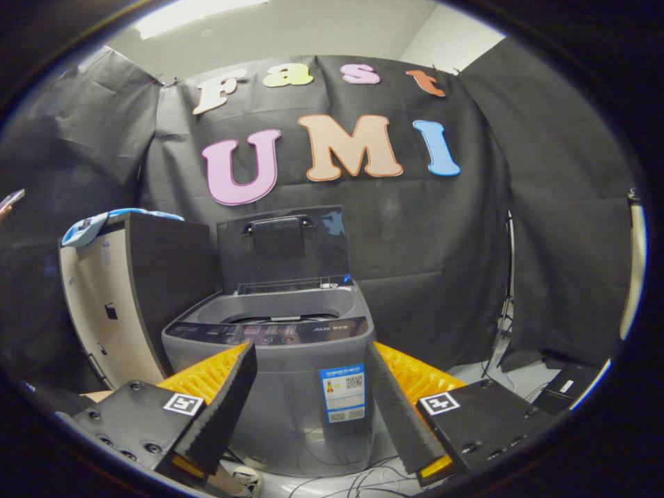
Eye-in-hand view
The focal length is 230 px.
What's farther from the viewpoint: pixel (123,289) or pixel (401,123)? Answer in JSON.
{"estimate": "pixel (401,123)"}
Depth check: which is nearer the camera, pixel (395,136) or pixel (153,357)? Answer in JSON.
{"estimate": "pixel (153,357)"}
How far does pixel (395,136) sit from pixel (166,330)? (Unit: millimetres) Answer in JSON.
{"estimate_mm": 959}
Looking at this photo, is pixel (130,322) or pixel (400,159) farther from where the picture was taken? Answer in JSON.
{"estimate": "pixel (400,159)"}
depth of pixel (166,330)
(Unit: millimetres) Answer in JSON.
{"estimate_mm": 306}
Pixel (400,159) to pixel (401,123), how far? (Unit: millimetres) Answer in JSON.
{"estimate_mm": 201}
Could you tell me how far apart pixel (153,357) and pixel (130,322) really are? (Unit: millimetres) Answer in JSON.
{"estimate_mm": 82}
